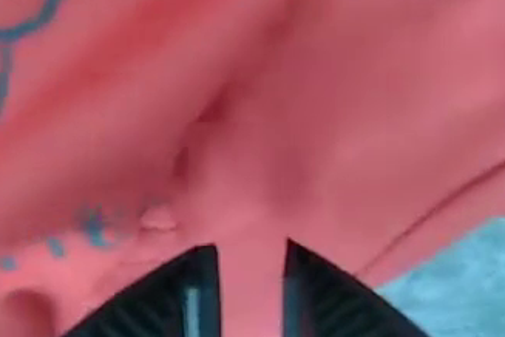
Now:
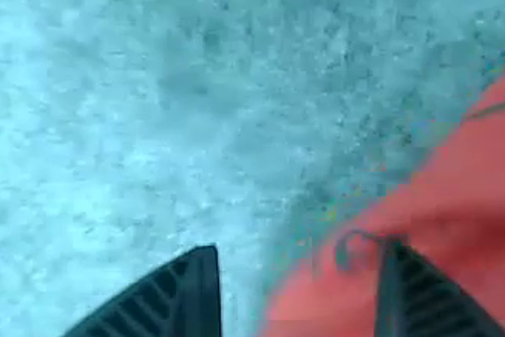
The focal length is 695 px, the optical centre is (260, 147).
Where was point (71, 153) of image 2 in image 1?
out of view
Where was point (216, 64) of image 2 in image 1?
out of view
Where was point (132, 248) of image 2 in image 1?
out of view
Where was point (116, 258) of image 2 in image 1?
out of view
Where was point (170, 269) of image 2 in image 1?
on the gripper
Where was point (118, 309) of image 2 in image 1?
on the gripper
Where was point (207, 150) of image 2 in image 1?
out of view
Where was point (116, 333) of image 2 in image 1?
on the gripper
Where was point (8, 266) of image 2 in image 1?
out of view
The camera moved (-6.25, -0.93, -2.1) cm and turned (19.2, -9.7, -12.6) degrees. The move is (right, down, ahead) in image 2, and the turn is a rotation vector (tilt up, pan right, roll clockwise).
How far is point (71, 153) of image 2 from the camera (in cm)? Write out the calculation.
In image 1: out of view, so can't triangulate
Depth ≈ 17.1 cm
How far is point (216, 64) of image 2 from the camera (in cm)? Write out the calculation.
In image 1: out of view, so can't triangulate
Depth ≈ 16.2 cm
